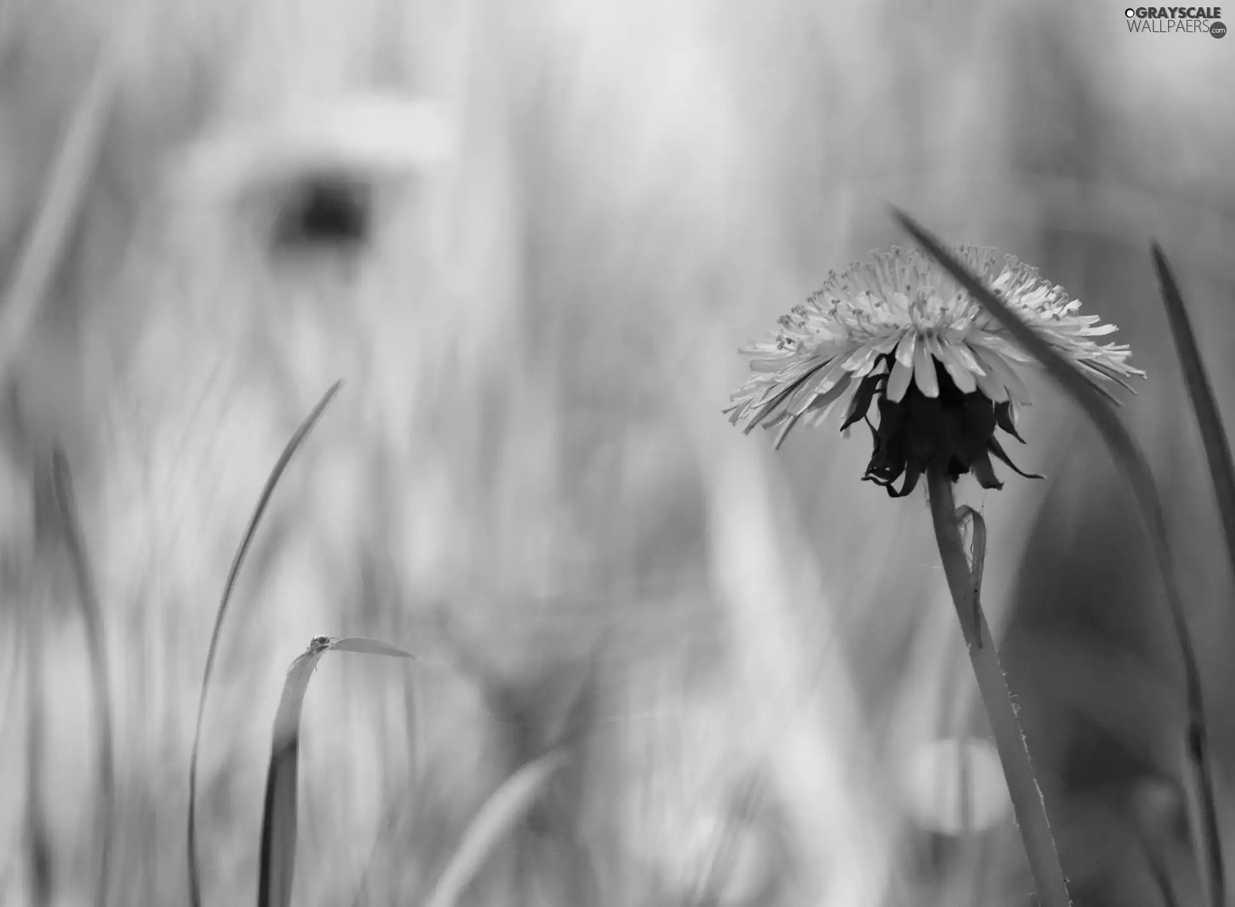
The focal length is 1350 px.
**please estimate depth for the grass blade located at (368, 646)
Use cm.**
12.5 cm

**Guess the length of the dandelion flower located at (918, 361). Use cm.**
4.1 cm

